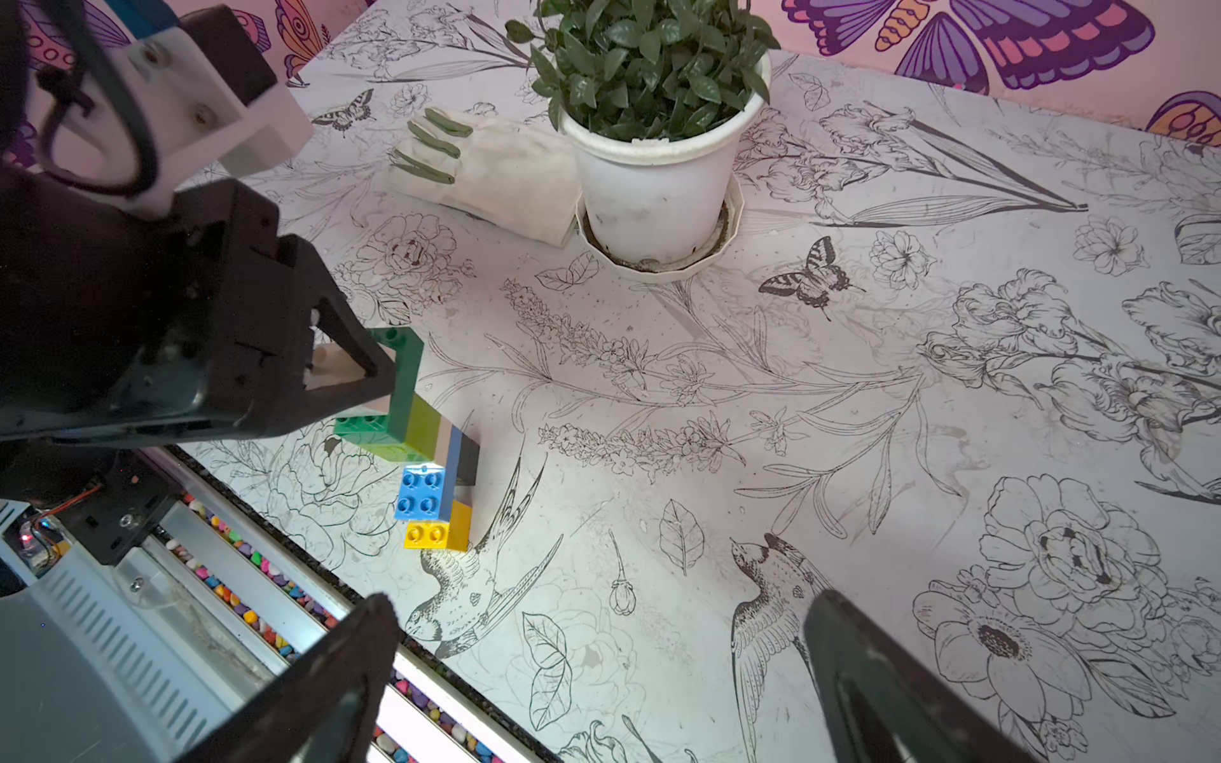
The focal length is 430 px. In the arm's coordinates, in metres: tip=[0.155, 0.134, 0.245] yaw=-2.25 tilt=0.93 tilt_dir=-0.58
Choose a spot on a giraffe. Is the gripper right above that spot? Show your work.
Giraffe: at (422, 491)
Going straight down, the gripper lands at: (643, 608)
Error right in the image ≈ -0.147 m
Error up in the image ≈ 0.066 m
Image right, in the arm's axes = (cos(yaw), sin(yaw)) = (cos(-2.25), sin(-2.25)) = (-0.628, -0.778)
Image up, in the arm's axes = (-sin(yaw), cos(yaw)) = (0.778, -0.628)
Move = error right × image right + error up × image up = -0.147 × (-0.628, -0.778) + 0.066 × (0.778, -0.628) = (0.144, 0.073) m
Goal = tip + move = (0.155, 0.134) + (0.144, 0.073) = (0.299, 0.207) m
Length of the move = √(0.144² + 0.073²) = 0.161 m
Lined up (within 0.02 m)? 0.161 ≥ 0.02, so no
